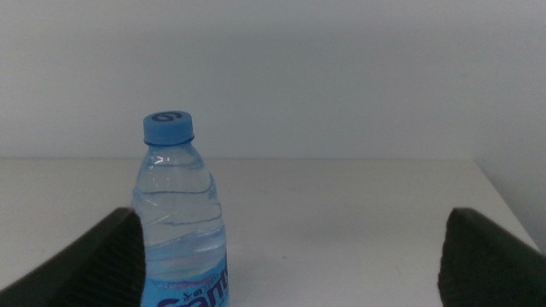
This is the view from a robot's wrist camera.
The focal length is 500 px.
<question>I need to know whether the bottle at 174,202 is less than 0.1 m from the hand's fingertips. Write 1 for yes and 0 for no.</question>
<answer>0</answer>
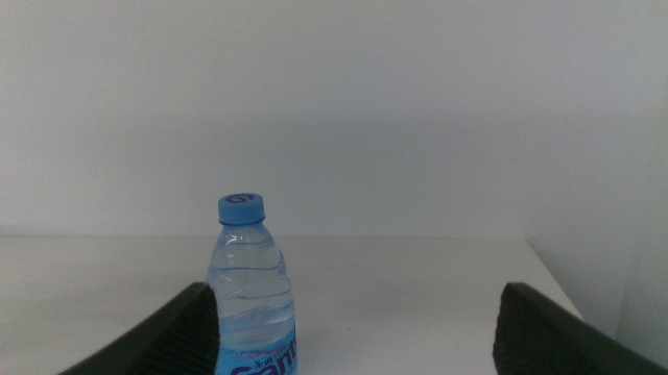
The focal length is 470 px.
<question>I need to know whether the bottle at 248,281 is less than 0.12 m from the hand's fingertips. Write 1 for yes and 0 for no.</question>
<answer>0</answer>
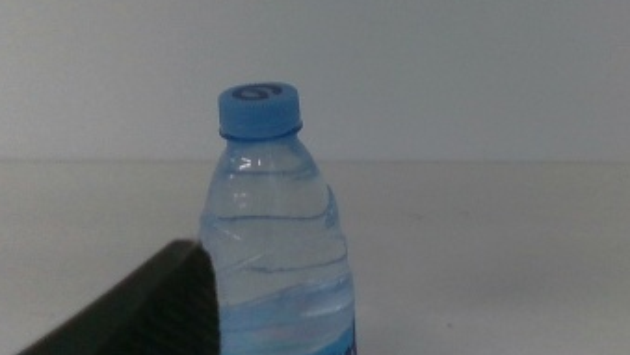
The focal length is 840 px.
<question>I need to know whether the bottle at 272,238 is less than 0.3 m from the hand's fingertips. Write 1 for yes and 0 for no.</question>
<answer>1</answer>
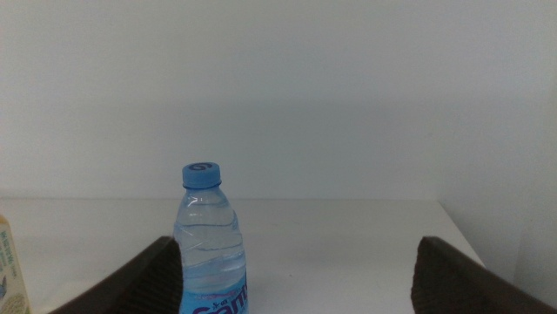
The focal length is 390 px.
<question>I need to know whether the yellow bottle at 14,300 is less than 0.8 m from the hand's fingertips. Write 1 for yes and 0 for no.</question>
<answer>1</answer>
